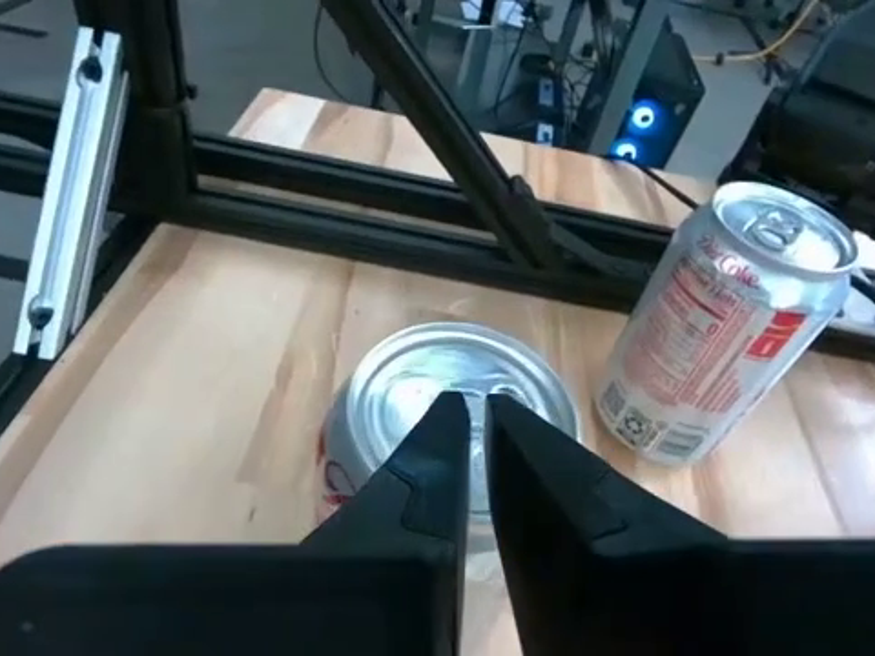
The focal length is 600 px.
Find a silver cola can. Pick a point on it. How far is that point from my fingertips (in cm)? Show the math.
Where the fingertips would meet: at (489, 424), depth ≈ 10.9 cm
Silver cola can: at (746, 292), depth ≈ 20.9 cm
Forward = object depth − fingertip depth = 20.9 − 10.9 = 10.0 cm
Right of the fingertips ≈ 10.1 cm
Down from the fingertips ≈ -2.9 cm
Total distance = √(forward² + right² + down²) = √(10.0² + 10.1² + (-2.9)²) = 14.5 cm
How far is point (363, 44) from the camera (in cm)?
26.7
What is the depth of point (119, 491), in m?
0.233
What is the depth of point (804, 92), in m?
0.279
